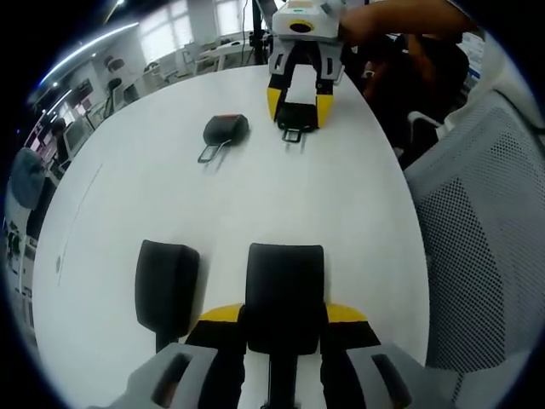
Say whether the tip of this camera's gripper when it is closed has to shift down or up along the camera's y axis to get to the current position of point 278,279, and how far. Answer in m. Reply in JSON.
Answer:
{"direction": "up", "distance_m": 0.023}

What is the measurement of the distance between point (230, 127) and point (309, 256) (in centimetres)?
17.7

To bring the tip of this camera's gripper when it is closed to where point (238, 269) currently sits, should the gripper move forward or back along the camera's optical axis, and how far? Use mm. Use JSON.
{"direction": "forward", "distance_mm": 23}

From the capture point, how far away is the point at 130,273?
0.439ft

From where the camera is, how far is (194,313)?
120 millimetres

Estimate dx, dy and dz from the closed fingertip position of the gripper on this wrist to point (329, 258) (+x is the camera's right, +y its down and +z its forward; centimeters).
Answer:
(3.7, -2.5, 2.5)

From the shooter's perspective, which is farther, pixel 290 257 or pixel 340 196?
pixel 340 196

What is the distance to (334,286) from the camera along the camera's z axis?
0.129 metres

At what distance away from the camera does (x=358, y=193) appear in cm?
17.0

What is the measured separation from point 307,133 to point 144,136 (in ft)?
1.019

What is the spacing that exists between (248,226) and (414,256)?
16.0 centimetres

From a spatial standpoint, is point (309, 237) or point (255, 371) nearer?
point (255, 371)

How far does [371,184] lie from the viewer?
0.576 feet

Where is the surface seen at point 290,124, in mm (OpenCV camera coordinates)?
(13, -118, 208)

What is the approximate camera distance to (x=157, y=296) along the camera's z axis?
0.333 feet

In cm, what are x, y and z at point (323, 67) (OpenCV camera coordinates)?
(5.5, -19.2, 16.7)

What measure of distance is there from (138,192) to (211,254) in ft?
0.490

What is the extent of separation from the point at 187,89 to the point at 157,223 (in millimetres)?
443

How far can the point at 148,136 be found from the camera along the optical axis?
25.1 centimetres

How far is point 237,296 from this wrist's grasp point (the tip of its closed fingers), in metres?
0.039

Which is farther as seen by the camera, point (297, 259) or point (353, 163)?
point (353, 163)

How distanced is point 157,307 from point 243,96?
1.172 feet

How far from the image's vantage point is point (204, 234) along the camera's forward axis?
6.04 inches

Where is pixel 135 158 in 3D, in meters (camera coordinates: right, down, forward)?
(-0.246, -0.102, 0.222)

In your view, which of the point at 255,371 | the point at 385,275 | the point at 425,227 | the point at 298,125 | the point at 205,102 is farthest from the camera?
the point at 205,102

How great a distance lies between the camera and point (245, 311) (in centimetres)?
9.4

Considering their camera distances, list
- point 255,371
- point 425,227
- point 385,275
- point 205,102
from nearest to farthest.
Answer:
point 255,371 → point 385,275 → point 425,227 → point 205,102
